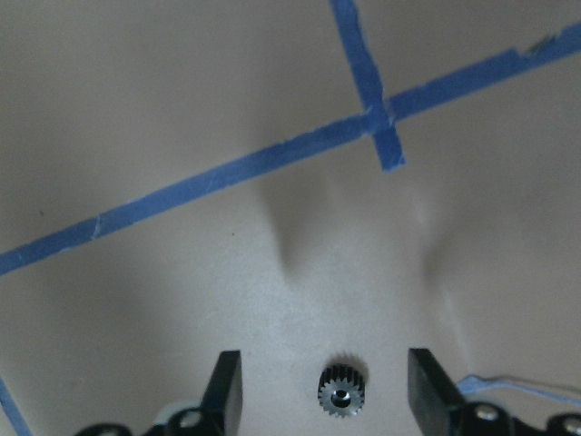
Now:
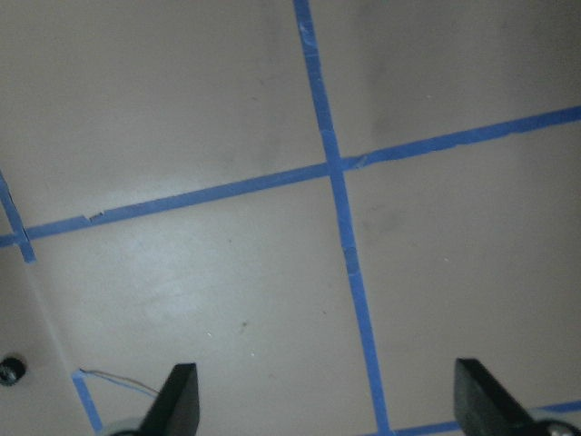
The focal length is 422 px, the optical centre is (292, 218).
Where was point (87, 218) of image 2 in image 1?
[522, 53]
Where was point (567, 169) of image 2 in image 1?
out of view
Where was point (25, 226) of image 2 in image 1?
[390, 94]
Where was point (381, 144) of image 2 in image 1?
out of view
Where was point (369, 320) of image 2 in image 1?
out of view
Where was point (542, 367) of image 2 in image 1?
out of view
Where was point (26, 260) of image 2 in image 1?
[386, 164]
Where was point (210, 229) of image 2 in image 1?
out of view
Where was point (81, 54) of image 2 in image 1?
out of view
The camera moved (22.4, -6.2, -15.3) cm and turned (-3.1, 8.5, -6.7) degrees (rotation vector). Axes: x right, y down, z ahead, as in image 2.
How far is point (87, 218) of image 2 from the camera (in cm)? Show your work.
Same point in image 1: (522, 53)
Lens distortion: small
Corrected for the turn = (522, 53) rotated by (3.1, -8.5, 6.7) degrees = (468, 62)
Disparity in x = 468 - 87 = 381 px
Pixels from centre = 468 - 292 = 176 px
Depth = (focal length * move right - pixels from centre * move ahead) / disparity = (422 * 22.4 - 176 * (-15.3)) / 381 = (9452.8 - (-2692.8)) / 381 = 12145.6 / 381 = 31.9 cm
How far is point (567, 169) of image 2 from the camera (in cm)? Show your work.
Same point in image 1: out of view, so can't triangulate
Depth by eye ≈ 29.6 cm
